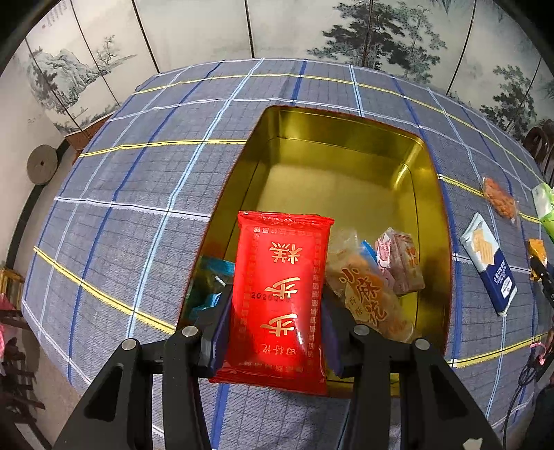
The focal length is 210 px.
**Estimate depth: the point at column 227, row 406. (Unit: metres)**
approx. 0.126 metres

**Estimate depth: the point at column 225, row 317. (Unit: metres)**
approx. 0.087 metres

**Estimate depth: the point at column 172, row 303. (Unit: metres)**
approx. 0.164 metres

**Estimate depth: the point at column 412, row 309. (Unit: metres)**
approx. 0.148 metres

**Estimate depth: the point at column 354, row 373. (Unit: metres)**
approx. 0.062 metres

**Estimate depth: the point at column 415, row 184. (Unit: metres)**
approx. 0.193 metres

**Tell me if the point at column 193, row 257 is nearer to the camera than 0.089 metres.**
no

